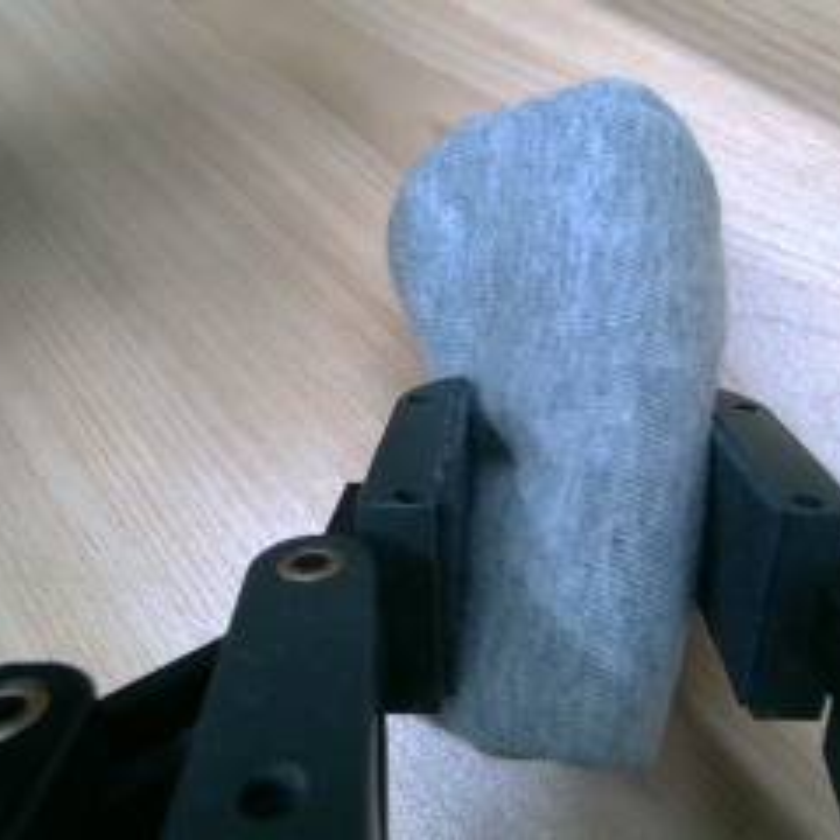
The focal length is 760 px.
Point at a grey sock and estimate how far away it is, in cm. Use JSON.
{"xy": [558, 215], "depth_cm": 8.2}
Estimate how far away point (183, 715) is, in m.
0.065
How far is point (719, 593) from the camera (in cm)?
8.4
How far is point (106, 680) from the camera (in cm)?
13.1
